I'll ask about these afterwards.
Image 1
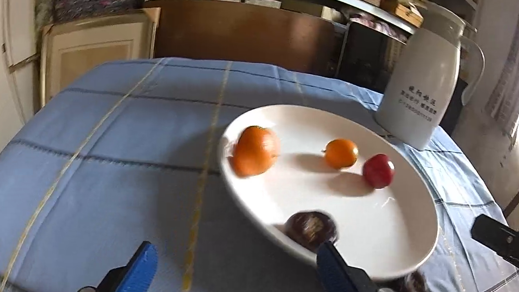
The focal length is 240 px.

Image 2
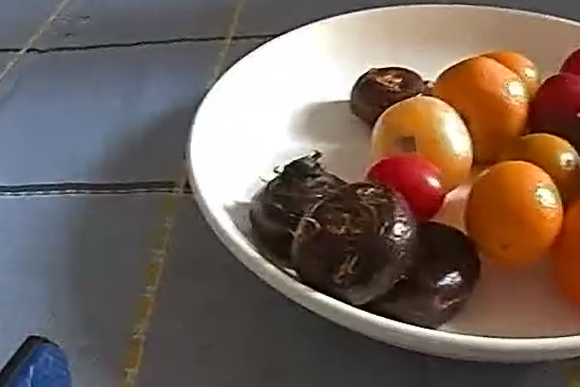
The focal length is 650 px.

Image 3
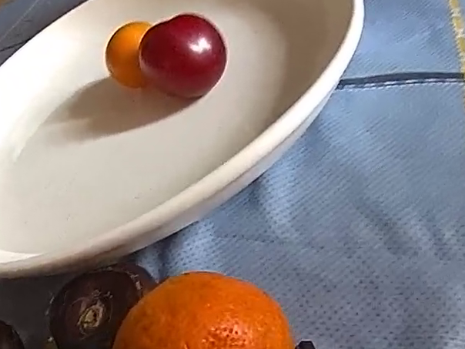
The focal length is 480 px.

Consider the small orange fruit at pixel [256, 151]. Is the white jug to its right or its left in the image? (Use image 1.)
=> right
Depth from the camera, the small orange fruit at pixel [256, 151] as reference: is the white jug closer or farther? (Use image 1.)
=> farther
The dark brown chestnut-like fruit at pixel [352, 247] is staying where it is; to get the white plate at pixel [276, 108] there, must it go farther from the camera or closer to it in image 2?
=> closer
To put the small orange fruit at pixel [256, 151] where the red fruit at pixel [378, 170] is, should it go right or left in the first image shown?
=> right
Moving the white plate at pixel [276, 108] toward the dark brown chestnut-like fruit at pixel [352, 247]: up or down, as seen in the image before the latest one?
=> down
